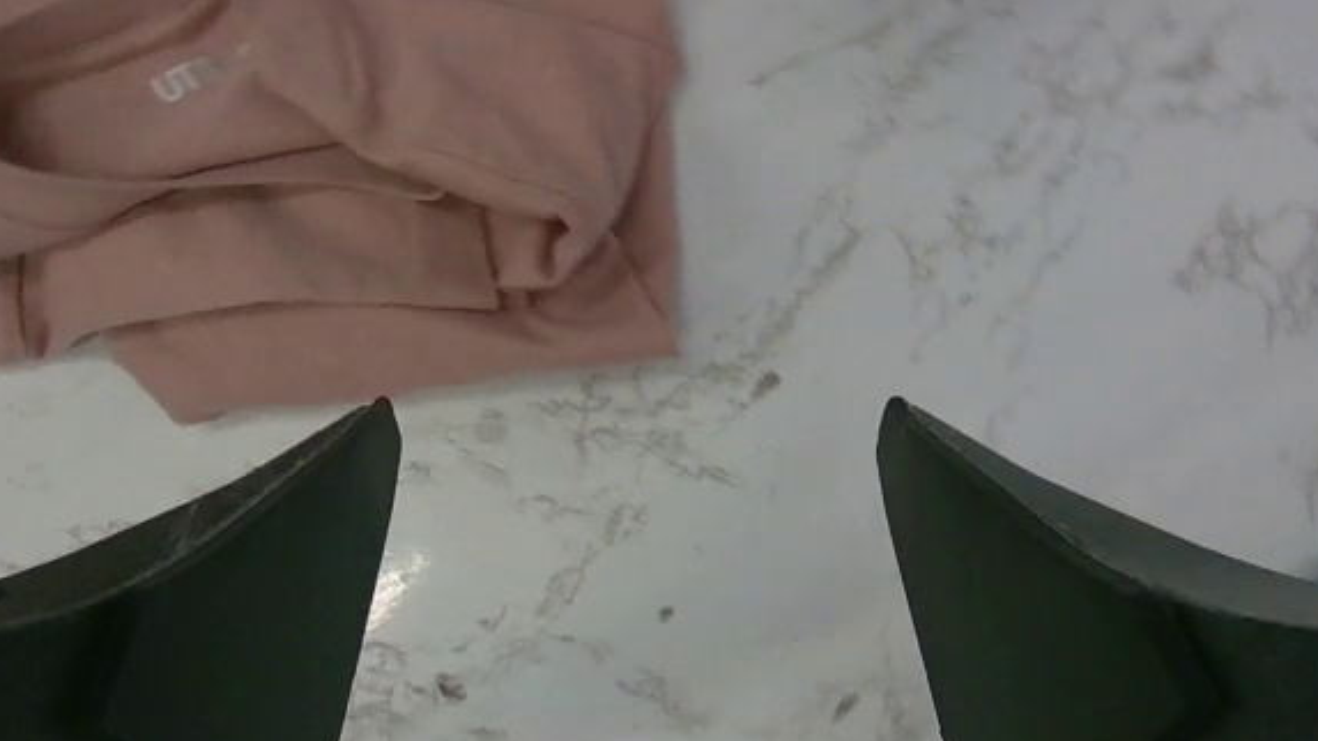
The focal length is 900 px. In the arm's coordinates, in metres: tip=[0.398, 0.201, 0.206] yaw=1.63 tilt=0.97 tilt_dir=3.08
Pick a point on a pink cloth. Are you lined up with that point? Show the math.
Pink cloth: pixel (290, 116)
Where the gripper would land if lowered vertically: (553, 414)
Gap right in the picture: about -0.090 m
Gap up in the picture: about 0.101 m
Picture right, in the arm's axes = (cos(yaw), sin(yaw)) = (cos(1.63), sin(1.63)) = (-0.059, 0.998)
Picture up, in the arm's axes = (-sin(yaw), cos(yaw)) = (-0.998, -0.059)
Move = gap right * picture right + gap up * picture up = -0.090 * (-0.059, 0.998) + 0.101 * (-0.998, -0.059) = (-0.095, -0.096) m
Goal = tip + move = (0.398, 0.201) + (-0.095, -0.096) = (0.303, 0.105) m
Distance to move = sqrt((-0.095)^2 + (-0.096)^2) = 0.135 m
Lined up (within 0.02 m)? 0.135 >= 0.02, so no
